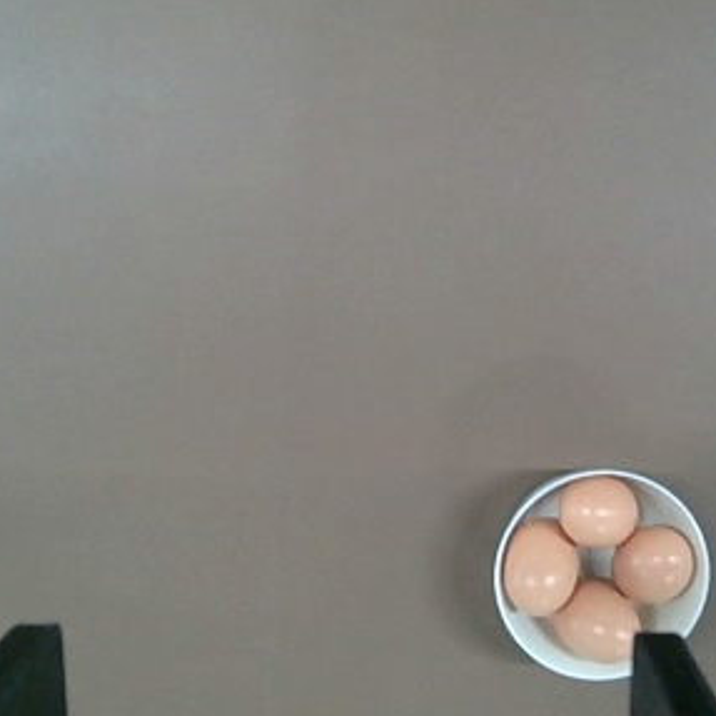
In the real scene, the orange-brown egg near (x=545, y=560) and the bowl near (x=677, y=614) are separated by 3 in, point to point.
